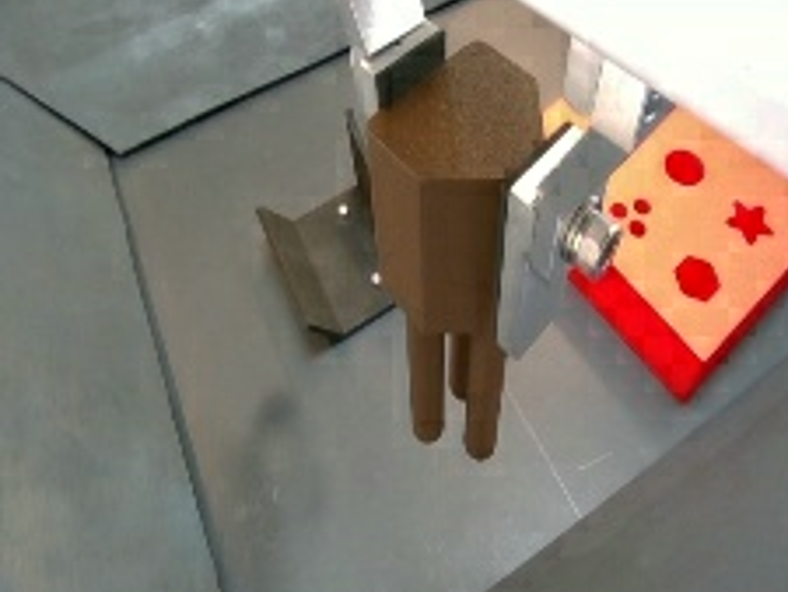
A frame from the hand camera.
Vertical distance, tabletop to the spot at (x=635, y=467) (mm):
0
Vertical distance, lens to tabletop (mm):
396
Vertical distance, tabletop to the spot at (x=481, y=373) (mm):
260
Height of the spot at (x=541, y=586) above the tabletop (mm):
31
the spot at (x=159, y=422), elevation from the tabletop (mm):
21
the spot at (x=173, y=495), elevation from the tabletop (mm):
24
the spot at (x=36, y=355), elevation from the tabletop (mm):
80
